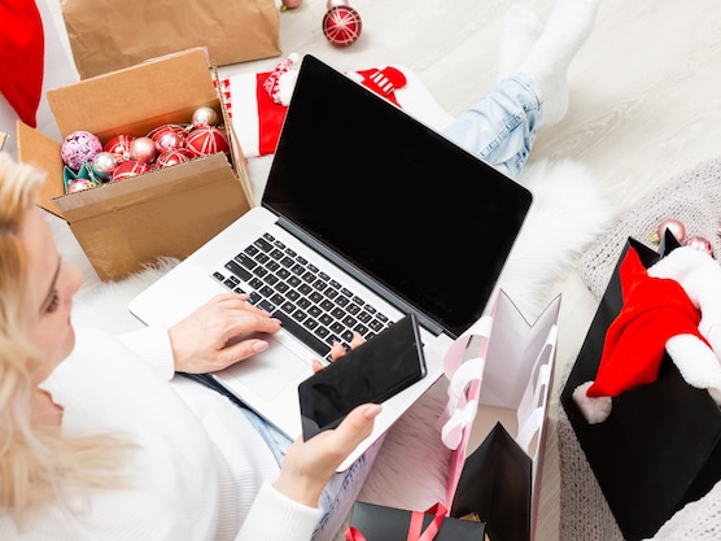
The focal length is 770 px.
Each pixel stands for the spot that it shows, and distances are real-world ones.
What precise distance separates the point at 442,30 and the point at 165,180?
0.74 meters

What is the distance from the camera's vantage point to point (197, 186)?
108 centimetres

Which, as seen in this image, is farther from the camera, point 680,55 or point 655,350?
point 680,55

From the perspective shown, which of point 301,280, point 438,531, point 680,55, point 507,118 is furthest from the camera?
point 680,55

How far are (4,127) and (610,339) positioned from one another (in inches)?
40.0

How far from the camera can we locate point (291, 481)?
770mm

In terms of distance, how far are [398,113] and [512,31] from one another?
2.06 ft

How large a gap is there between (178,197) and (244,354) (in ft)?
0.93

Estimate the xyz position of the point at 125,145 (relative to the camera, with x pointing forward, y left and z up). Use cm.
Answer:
(123, 37, 20)

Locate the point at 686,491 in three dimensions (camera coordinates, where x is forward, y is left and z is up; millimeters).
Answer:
(827, -351, -237)

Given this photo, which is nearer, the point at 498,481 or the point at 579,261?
the point at 498,481

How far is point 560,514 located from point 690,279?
376 millimetres

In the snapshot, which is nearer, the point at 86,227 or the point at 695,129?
the point at 86,227

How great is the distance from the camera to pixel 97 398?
2.46ft

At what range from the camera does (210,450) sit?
2.58 feet

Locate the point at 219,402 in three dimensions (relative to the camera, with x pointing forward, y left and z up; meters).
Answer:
(0.92, 0.17, -0.16)

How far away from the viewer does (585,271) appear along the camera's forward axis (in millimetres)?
1223

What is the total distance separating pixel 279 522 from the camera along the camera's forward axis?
0.75 m

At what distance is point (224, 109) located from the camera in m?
1.12

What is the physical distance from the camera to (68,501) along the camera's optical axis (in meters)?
0.63

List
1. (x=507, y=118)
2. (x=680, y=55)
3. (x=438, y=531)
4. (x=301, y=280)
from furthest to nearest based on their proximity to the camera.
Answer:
(x=680, y=55) > (x=507, y=118) > (x=301, y=280) > (x=438, y=531)

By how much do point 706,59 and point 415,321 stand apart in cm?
101

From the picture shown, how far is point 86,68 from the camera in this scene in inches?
55.9
